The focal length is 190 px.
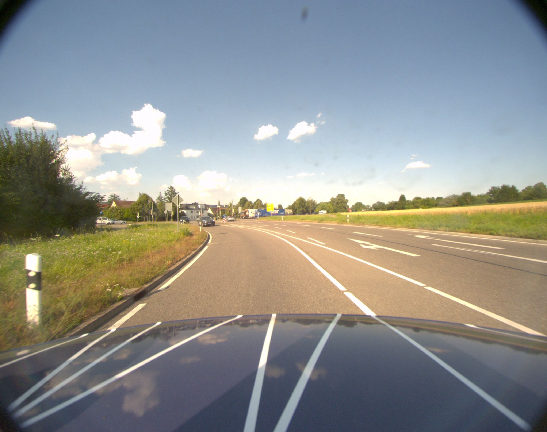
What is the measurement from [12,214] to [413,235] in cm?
2390

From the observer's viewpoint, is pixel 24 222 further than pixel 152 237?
Yes

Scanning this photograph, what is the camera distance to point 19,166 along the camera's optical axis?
15.2 metres

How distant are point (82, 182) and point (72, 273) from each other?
2246 cm

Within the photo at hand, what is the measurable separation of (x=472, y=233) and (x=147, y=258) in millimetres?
14692

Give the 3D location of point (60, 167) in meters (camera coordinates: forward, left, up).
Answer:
(16.29, 18.19, 4.28)

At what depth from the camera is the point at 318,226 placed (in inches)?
890

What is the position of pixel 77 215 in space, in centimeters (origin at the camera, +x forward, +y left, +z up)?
(1743, 1787, 28)

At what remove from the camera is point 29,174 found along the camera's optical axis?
15.2 metres

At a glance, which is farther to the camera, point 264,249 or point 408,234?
point 408,234

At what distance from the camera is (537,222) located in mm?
9581

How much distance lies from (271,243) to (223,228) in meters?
16.4

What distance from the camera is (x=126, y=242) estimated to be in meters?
9.41

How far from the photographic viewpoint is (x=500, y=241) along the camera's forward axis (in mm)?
8104

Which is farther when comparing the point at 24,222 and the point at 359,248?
the point at 24,222

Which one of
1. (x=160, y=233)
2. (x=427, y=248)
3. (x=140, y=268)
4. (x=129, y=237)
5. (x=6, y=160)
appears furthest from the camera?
(x=6, y=160)

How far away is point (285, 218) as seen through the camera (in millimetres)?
45332

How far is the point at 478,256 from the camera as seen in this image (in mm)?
6205

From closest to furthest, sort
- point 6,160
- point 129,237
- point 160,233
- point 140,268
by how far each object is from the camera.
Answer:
1. point 140,268
2. point 129,237
3. point 160,233
4. point 6,160

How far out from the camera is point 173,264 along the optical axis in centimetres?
626

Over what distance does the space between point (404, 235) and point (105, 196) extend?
29.0m

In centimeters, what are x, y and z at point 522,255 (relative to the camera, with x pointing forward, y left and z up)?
(614, -792, -118)

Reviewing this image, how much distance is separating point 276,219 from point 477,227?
34.8m
